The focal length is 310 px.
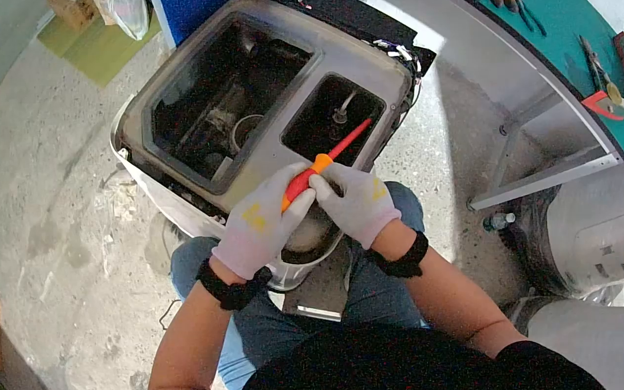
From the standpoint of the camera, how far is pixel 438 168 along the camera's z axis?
1.12 metres

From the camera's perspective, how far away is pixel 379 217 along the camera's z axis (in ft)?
1.14

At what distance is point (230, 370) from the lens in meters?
0.46

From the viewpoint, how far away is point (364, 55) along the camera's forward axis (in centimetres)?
48.2

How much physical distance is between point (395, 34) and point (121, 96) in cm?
109.5

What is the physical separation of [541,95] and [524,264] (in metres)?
0.88

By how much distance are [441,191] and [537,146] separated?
66.5 cm

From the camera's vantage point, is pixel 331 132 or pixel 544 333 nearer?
pixel 331 132

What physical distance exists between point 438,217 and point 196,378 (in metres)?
1.01

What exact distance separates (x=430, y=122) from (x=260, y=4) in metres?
0.90

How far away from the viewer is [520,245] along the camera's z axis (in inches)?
38.63

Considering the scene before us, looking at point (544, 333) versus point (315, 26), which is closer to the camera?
point (315, 26)

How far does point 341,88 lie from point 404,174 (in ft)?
2.23

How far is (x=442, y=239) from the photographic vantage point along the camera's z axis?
1048 mm

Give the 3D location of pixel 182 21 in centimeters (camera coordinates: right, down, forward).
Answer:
(-24.7, -32.8, 46.6)

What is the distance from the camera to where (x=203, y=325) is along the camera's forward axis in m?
0.30

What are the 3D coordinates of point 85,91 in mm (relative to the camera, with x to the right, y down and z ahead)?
(-1026, -484, 1033)

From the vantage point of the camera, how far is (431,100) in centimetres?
117.0

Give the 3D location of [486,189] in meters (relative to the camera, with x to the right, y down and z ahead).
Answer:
(0.725, -0.035, 1.120)

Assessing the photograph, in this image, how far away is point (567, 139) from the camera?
120.6 centimetres
